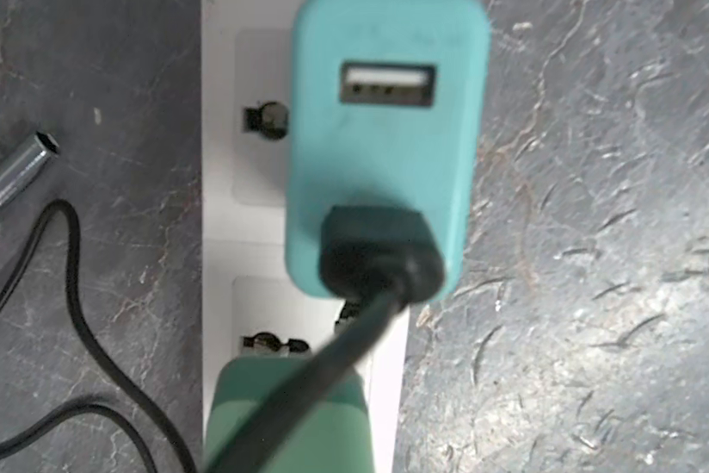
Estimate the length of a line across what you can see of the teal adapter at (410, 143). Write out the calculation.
Actual size ≈ 2.5 cm
Opposite edges: (289, 138), (476, 146)
Size in the image = √((476 − 289)² + (146 − 138)²) = 187 px
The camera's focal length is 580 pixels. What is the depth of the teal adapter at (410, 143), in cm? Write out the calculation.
Distance from the camera = focal length × actual size / size in the image = 580 × 2.5 / 187 = 7.8 cm
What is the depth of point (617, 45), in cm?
13.9
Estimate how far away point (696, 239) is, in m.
0.150
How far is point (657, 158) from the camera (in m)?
0.145
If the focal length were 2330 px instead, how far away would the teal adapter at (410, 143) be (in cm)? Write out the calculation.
Distance from the camera = focal length × actual size / size in the image = 2330 × 2.5 / 187 = 31.1 cm
